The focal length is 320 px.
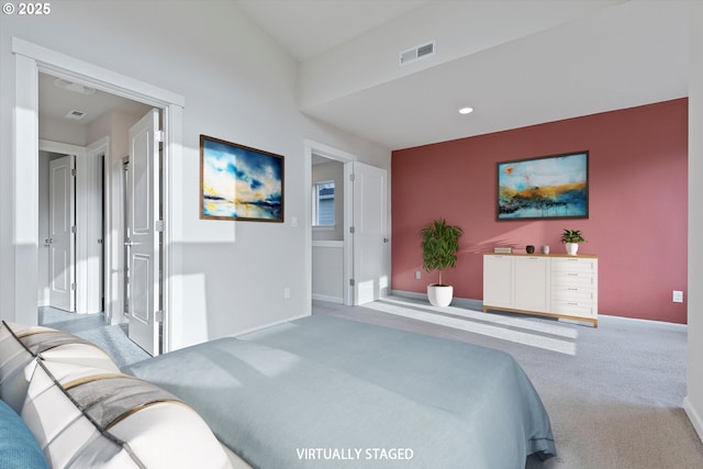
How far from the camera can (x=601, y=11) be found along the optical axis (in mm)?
2174

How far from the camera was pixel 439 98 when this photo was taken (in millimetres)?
3494

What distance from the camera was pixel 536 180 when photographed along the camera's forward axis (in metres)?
4.29

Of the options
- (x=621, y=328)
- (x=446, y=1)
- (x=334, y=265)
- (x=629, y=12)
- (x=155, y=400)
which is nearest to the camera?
(x=155, y=400)

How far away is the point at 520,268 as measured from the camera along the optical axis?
159 inches

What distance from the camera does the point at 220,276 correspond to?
305 cm

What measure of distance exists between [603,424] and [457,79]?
2.88m

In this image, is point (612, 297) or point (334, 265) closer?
point (612, 297)

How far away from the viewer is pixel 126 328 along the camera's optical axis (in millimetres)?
3566

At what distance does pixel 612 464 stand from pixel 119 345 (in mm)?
3728

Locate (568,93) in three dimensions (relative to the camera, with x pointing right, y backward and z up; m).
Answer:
(2.28, -3.37, 1.48)

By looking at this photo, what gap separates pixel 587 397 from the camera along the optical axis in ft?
6.81

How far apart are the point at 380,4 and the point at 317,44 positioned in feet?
2.84

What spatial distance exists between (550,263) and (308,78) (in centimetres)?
365

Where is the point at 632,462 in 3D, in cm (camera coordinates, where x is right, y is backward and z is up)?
(132, -150, -107)

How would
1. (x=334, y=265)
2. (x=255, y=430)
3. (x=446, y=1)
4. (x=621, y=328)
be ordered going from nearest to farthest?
(x=255, y=430), (x=446, y=1), (x=621, y=328), (x=334, y=265)

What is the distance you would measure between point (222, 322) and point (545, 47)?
3664 mm

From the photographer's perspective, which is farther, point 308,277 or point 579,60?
point 308,277

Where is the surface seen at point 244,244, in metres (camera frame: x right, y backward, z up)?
(-1.10, -3.29, -0.10)

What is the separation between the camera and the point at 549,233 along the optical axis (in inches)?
166

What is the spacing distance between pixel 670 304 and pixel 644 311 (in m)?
0.24

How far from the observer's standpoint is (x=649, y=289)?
3631 millimetres

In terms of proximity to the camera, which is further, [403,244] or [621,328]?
[403,244]
